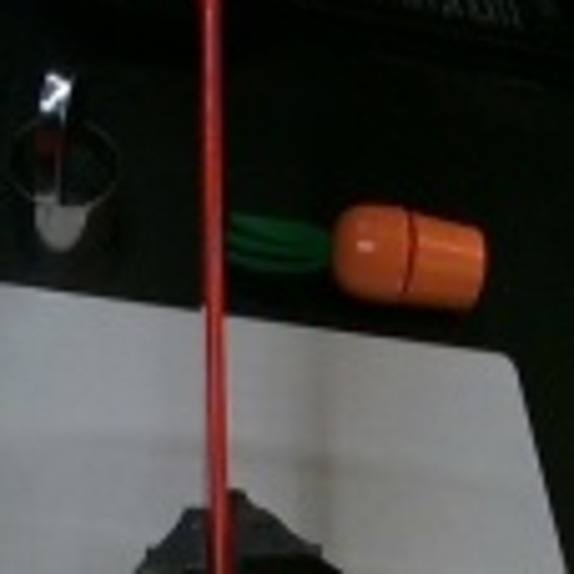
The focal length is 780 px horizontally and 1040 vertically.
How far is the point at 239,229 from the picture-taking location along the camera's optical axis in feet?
1.202

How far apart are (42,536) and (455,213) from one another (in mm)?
255

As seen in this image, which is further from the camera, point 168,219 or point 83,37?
point 83,37

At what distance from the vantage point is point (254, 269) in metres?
0.360

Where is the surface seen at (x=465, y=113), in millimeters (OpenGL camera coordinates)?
(104, 75, -486)

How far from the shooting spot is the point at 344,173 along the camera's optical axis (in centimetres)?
42.6

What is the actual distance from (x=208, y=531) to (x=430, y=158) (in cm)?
35.4

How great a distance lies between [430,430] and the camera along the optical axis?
12.88 inches

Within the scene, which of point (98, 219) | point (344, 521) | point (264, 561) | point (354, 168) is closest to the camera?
point (264, 561)

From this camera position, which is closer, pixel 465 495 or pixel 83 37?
pixel 465 495

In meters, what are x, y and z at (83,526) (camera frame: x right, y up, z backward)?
(-0.072, -0.063, -0.265)

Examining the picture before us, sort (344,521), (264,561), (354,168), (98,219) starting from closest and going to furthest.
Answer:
(264,561)
(344,521)
(98,219)
(354,168)

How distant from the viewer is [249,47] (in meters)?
0.488

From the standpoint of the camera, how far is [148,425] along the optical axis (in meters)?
0.297

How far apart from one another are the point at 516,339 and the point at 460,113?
14.6cm

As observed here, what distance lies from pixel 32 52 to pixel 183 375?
20.2 cm

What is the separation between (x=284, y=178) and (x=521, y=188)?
134 millimetres

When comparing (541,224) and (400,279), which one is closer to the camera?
(400,279)

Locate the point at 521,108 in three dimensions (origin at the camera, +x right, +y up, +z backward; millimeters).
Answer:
(140, 79, -501)

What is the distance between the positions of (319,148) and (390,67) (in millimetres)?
92

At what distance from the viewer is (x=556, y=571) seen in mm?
298

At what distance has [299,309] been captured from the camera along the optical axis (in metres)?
0.355

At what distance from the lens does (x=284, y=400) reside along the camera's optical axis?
0.320 metres
